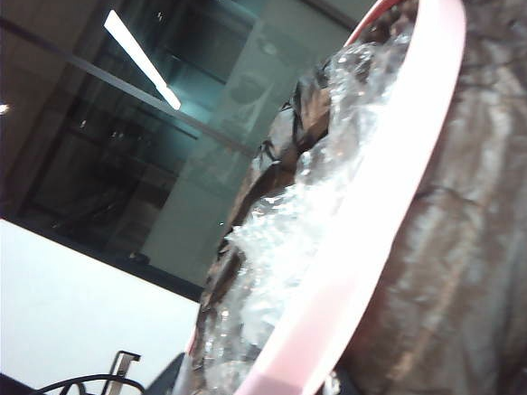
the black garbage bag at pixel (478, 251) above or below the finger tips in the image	above
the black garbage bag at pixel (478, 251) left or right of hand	right
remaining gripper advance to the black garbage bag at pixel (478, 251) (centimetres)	2.2
